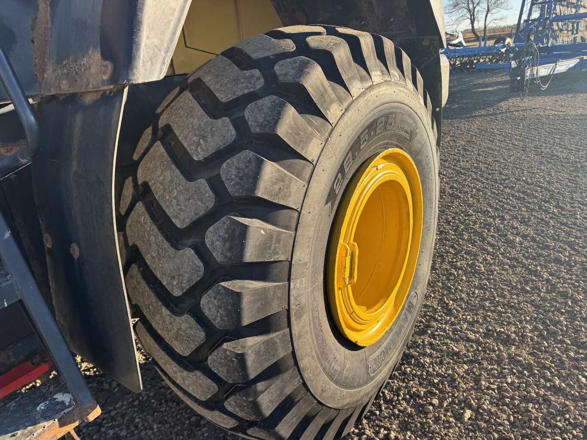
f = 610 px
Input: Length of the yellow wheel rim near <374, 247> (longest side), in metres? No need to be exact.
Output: 0.77 metres.
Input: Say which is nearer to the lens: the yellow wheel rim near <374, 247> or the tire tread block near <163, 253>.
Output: The tire tread block.
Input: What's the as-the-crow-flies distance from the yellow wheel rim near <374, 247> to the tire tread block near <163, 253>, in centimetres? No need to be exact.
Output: 107 centimetres.
